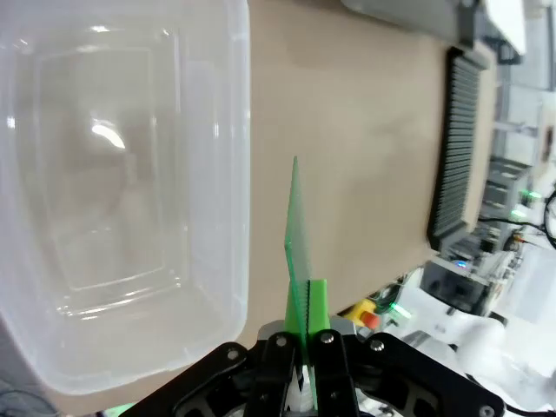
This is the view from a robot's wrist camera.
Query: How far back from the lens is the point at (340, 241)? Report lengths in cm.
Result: About 51.1cm from the camera.
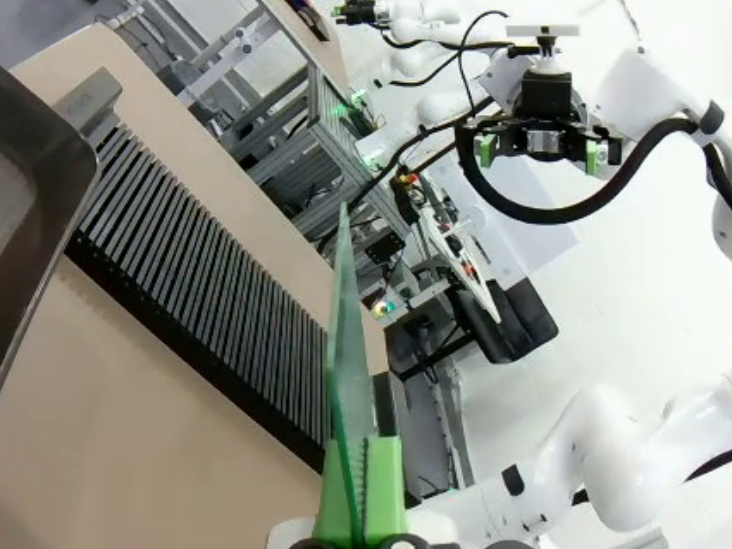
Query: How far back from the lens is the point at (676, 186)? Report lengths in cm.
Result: About 394.2cm from the camera.
